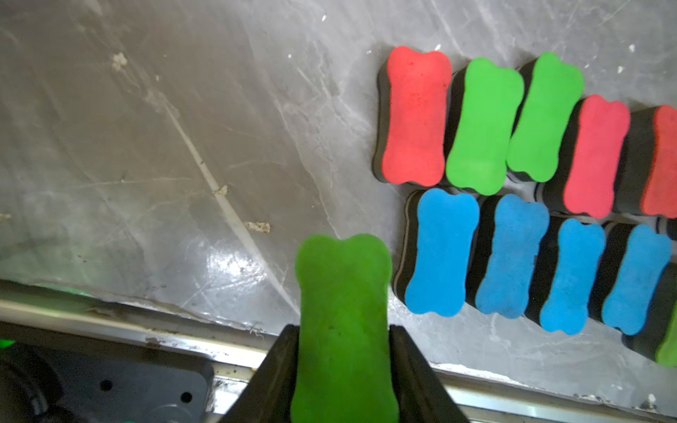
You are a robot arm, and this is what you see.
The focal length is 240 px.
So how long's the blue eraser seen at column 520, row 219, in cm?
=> 6.9 cm
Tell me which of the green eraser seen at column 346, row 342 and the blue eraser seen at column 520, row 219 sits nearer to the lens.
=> the green eraser
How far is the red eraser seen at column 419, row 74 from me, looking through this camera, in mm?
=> 133 mm
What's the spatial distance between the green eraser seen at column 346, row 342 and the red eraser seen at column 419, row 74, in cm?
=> 13.2 cm
